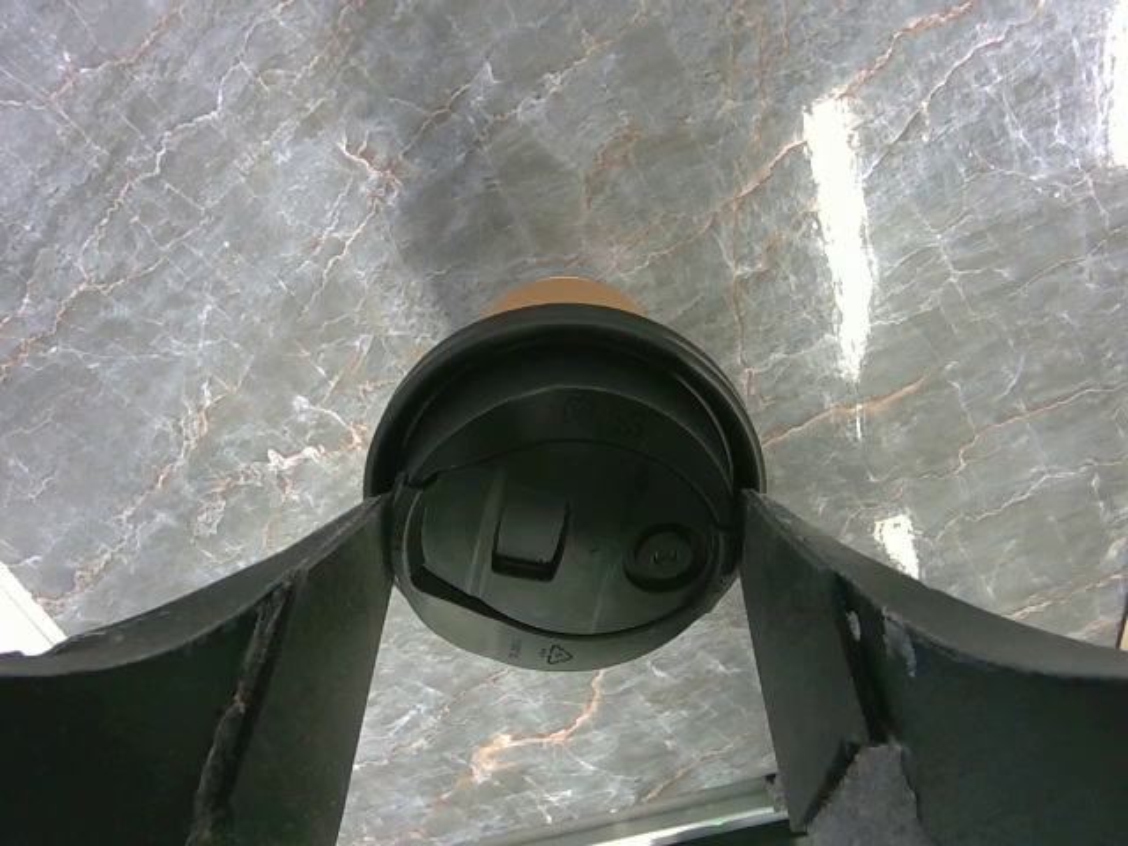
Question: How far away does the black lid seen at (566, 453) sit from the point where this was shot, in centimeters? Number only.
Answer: 13.0

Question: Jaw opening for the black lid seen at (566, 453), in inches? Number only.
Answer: 3.0

